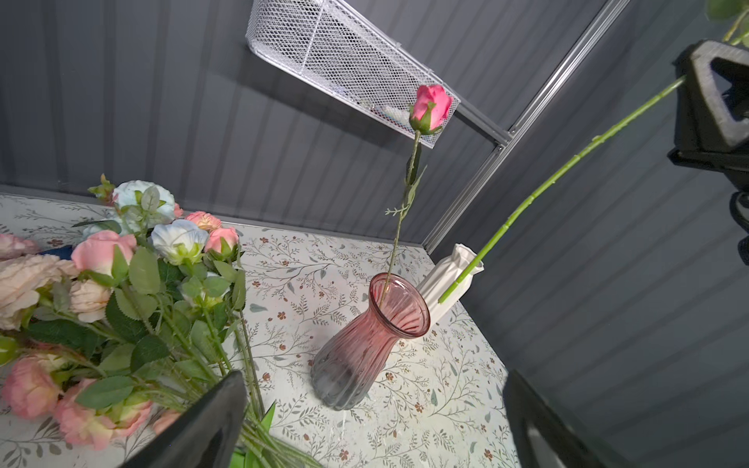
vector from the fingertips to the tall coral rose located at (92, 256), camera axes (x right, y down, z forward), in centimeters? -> (-31.2, -2.9, 19.6)
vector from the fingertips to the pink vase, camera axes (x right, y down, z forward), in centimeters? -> (-3.6, 12.3, 28.9)
